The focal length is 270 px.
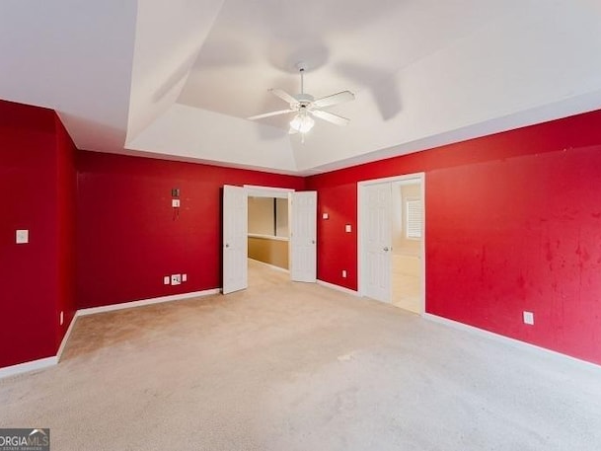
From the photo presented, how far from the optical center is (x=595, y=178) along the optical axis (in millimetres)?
2652

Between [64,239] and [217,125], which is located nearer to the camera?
[64,239]

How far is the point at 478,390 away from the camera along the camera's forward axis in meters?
2.33

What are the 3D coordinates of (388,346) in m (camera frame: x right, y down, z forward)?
(1.00, 1.38, 3.12)

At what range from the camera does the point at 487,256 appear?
11.3 feet

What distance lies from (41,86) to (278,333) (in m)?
3.34

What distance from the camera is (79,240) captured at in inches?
161

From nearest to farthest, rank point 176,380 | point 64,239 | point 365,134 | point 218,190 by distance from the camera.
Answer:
point 176,380
point 64,239
point 365,134
point 218,190

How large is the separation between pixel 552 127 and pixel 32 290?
549 cm

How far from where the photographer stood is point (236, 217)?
537 centimetres

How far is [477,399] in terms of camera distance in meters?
2.21

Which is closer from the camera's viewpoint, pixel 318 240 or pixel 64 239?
pixel 64 239

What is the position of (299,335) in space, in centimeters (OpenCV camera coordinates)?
(-2, 137, 342)

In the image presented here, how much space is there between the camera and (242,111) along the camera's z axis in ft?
13.7

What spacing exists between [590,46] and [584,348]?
8.87ft

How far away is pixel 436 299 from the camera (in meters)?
3.96

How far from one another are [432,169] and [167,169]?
4347 mm

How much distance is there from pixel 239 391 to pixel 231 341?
979mm

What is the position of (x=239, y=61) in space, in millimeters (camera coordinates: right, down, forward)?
(-655, -1746, 2903)

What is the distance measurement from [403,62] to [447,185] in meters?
1.76

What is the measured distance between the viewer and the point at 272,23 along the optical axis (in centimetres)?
235

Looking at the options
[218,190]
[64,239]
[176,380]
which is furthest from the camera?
[218,190]

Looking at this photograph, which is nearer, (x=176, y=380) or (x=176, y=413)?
(x=176, y=413)
